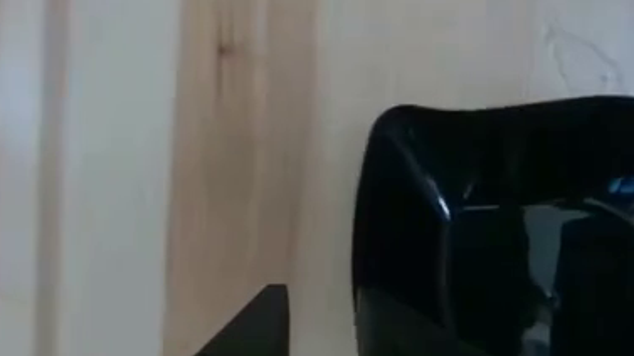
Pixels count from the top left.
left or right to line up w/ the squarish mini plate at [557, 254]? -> Right
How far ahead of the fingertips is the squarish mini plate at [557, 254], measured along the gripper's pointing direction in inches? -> ~0.5 inches
